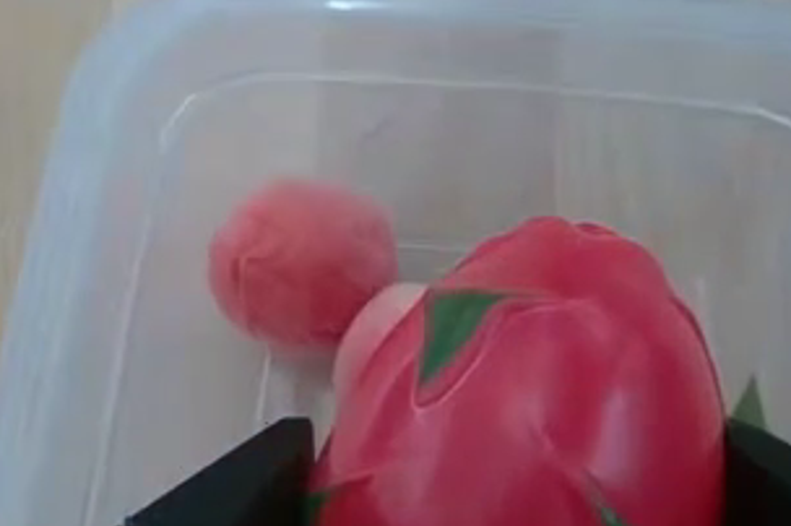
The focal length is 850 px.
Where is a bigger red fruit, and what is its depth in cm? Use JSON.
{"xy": [519, 501], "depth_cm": 8.3}
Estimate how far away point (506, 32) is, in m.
0.119
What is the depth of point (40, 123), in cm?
17.0
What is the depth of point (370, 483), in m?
0.086
